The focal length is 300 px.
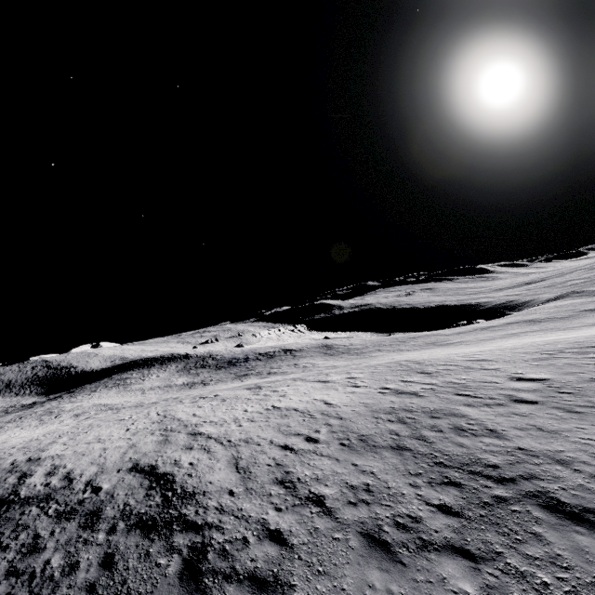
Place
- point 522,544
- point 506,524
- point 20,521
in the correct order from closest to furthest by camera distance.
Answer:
point 522,544
point 506,524
point 20,521

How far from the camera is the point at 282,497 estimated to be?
848 cm

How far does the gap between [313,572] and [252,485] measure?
3563mm

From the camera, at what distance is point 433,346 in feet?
150

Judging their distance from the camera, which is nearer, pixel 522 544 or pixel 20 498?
pixel 522 544

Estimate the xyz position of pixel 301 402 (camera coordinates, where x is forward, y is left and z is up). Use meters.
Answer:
(16.41, -0.23, -5.77)

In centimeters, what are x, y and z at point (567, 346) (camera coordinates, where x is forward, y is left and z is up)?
(2050, -1861, -336)

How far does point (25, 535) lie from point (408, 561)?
10.4 metres

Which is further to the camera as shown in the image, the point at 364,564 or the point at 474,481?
the point at 474,481

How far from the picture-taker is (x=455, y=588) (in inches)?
210

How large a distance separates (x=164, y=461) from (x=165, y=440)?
7.09 ft

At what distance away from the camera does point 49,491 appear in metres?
10.6

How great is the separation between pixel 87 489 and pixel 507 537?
12.5 m

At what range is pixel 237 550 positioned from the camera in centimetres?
691

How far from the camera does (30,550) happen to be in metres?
7.89

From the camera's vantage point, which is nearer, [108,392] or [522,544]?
[522,544]

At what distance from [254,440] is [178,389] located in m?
45.2

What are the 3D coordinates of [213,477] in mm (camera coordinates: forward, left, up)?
(9977, 2821, -6033)

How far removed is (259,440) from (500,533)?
8.36 meters

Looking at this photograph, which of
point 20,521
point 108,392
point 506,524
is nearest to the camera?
point 506,524

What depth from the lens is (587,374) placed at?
13859 millimetres

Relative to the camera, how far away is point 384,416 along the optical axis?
41.8 feet

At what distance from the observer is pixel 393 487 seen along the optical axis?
8180mm
